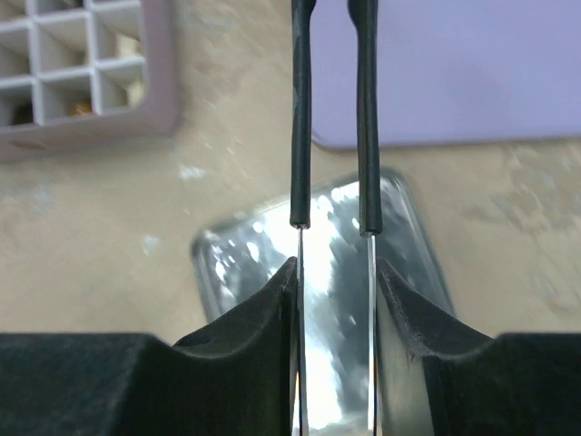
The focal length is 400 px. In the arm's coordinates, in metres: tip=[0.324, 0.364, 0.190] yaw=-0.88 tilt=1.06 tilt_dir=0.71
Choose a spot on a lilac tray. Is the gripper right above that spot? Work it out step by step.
Lilac tray: at (514, 68)
Going straight down, the gripper lands at: (348, 277)
Error right in the picture ≈ 0.143 m
Error up in the picture ≈ 0.176 m
Picture right, in the arm's axes = (cos(yaw), sin(yaw)) = (cos(-0.88), sin(-0.88)) = (0.637, -0.771)
Picture up, in the arm's axes = (-sin(yaw), cos(yaw)) = (0.771, 0.637)
Move = error right * picture right + error up * picture up = 0.143 * (0.637, -0.771) + 0.176 * (0.771, 0.637) = (0.227, 0.002) m
New position = tip + move = (0.324, 0.364) + (0.227, 0.002) = (0.551, 0.366) m
Length of the move = sqrt(0.227^2 + 0.002^2) = 0.227 m
Lined up (within 0.02 m)? 0.227 >= 0.02, so no
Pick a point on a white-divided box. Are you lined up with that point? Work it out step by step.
White-divided box: at (63, 64)
Going straight down, the gripper lands at: (348, 277)
Error right in the picture ≈ -0.238 m
Error up in the picture ≈ 0.177 m
Picture right, in the arm's axes = (cos(yaw), sin(yaw)) = (cos(-0.88), sin(-0.88)) = (0.637, -0.771)
Picture up, in the arm's axes = (-sin(yaw), cos(yaw)) = (0.771, 0.637)
Move = error right * picture right + error up * picture up = -0.238 * (0.637, -0.771) + 0.177 * (0.771, 0.637) = (-0.015, 0.296) m
New position = tip + move = (0.324, 0.364) + (-0.015, 0.296) = (0.309, 0.660) m
Length of the move = sqrt((-0.015)^2 + 0.296^2) = 0.296 m
Lined up (within 0.02 m)? 0.296 >= 0.02, so no
